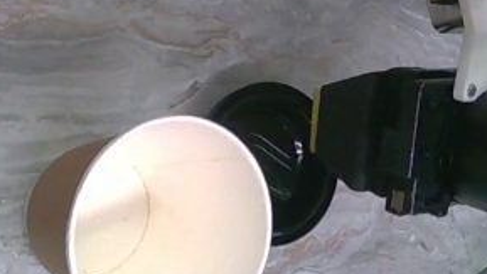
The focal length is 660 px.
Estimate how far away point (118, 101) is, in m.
0.340
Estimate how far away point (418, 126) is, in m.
0.286
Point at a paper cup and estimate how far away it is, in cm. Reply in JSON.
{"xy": [150, 221], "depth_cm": 33.6}
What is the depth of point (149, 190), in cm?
33.9
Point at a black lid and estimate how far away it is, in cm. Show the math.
Position in the image: (270, 115)
Edges: (249, 87), (316, 223)
Size in the image = sqrt((316 - 249)**2 + (223 - 87)**2) = 152 px
Real size ~ 8.7 cm
Depth = focal length * real size / size in the image = 660 * 8.7 / 152 = 37.8 cm
